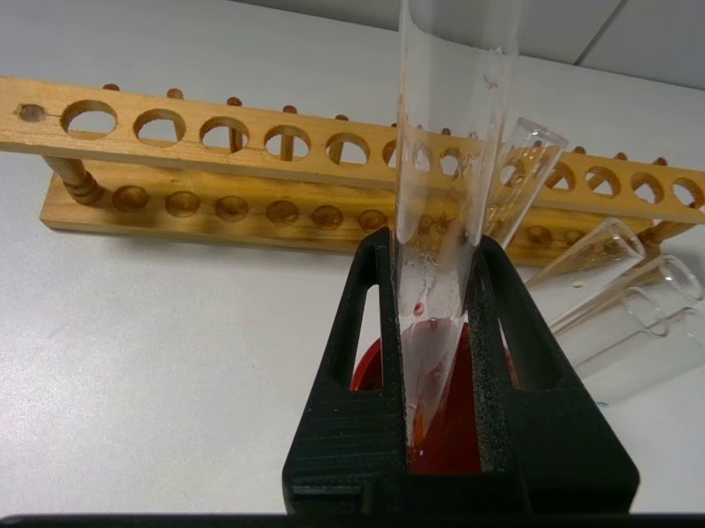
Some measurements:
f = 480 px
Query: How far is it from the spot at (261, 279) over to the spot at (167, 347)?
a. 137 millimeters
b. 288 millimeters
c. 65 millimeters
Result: c.
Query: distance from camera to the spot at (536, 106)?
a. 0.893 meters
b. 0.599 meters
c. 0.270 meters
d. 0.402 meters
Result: d.
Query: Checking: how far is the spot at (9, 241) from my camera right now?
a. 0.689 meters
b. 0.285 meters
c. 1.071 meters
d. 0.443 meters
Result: b.
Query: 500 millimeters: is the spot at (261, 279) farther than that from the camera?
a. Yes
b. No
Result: b.
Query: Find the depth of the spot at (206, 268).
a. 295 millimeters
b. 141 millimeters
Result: a.
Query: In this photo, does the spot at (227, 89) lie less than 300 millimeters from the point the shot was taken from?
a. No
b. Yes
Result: a.
